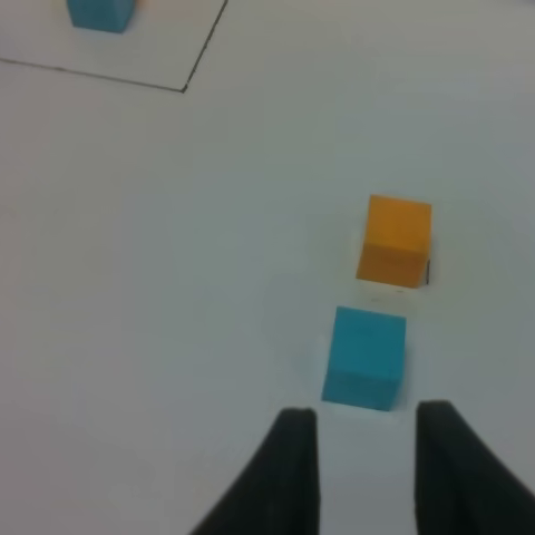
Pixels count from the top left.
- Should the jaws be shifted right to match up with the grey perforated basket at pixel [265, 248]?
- The camera can't see the grey perforated basket from here.
